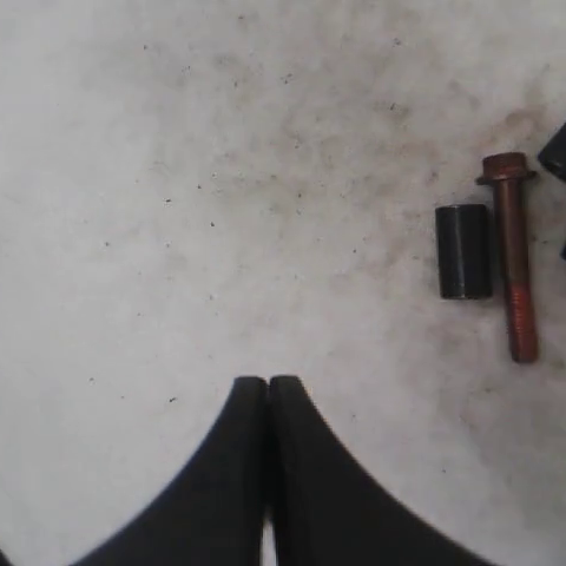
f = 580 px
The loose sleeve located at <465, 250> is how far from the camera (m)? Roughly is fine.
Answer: 0.21 m.
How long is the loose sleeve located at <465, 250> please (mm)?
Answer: 34 mm.
